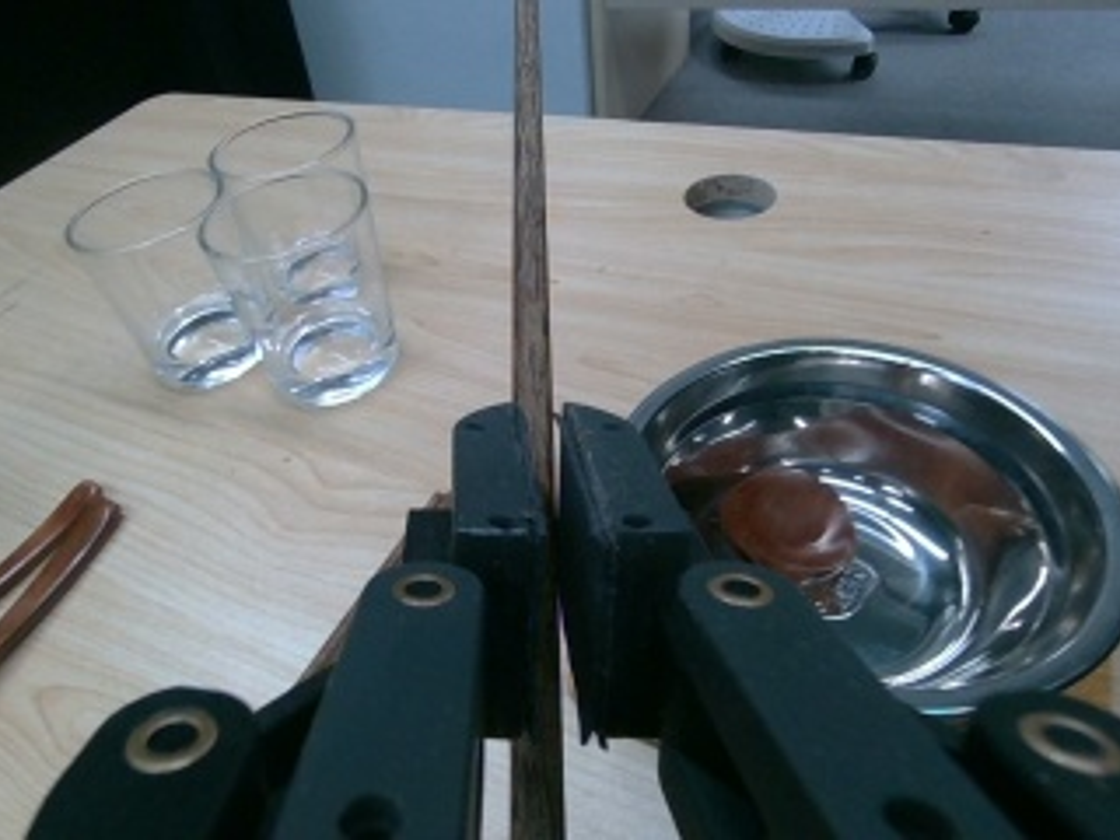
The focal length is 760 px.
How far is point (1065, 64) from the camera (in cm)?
166.0
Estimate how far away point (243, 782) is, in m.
0.054
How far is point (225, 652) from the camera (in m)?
0.269
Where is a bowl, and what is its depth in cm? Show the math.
Position in the image: (978, 600)
Edges: (734, 350), (1097, 663)
Apparent span = sqrt((1097 - 734)^2 + (663 - 350)^2) = 479 px
Real span ≈ 13.0 cm
Distance = focal length * real span / apparent span = 760 * 13.0 / 479 = 20.6 cm
